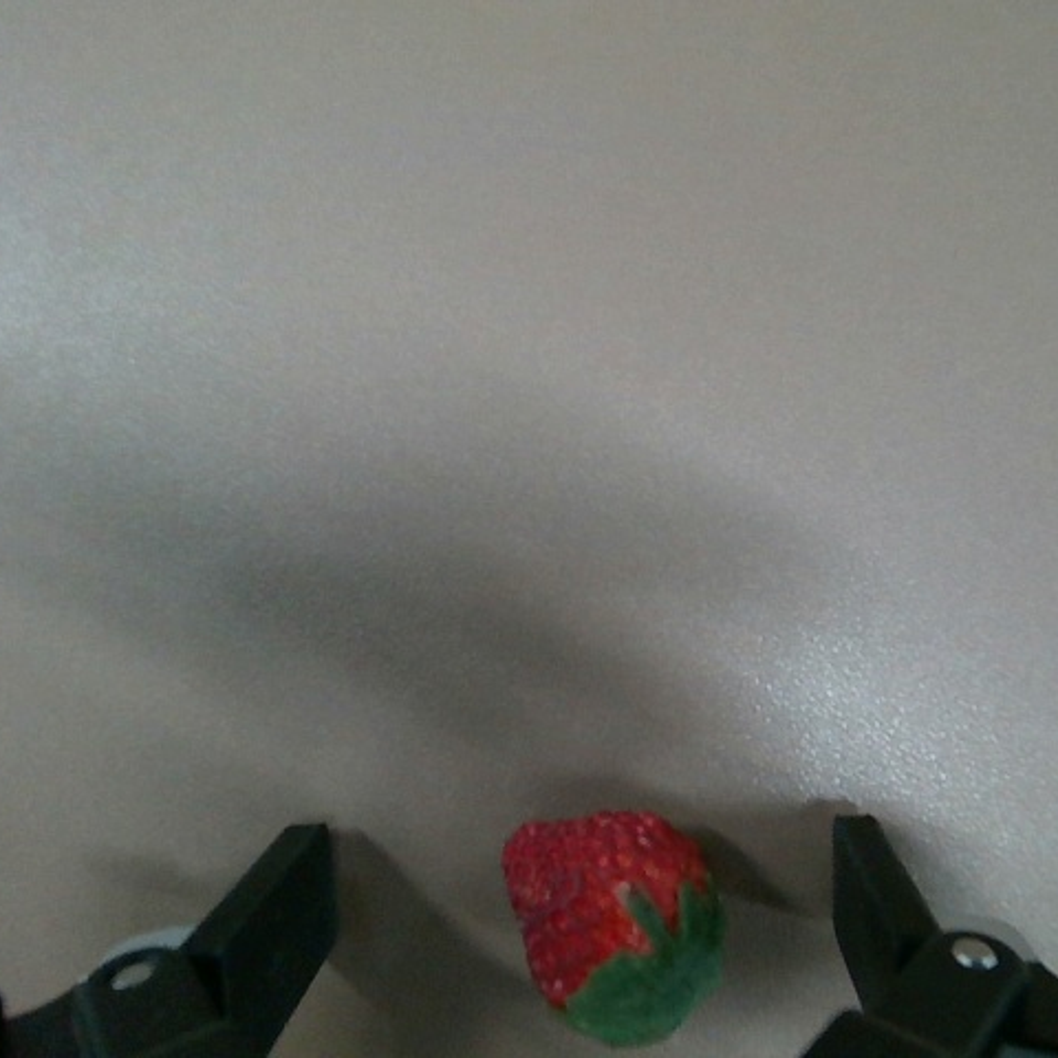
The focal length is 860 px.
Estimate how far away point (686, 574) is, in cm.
15.1
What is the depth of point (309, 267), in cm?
15.5
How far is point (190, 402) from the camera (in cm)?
15.2
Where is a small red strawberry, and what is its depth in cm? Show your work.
Pixel: (616, 902)
Edge pixels: (527, 951), (717, 895)
Size in pixels = sqrt((717 - 527)**2 + (951 - 895)**2) = 198 px
True size ~ 2.9 cm
Depth = focal length * true size / size in pixels = 860 * 2.9 / 198 = 12.6 cm
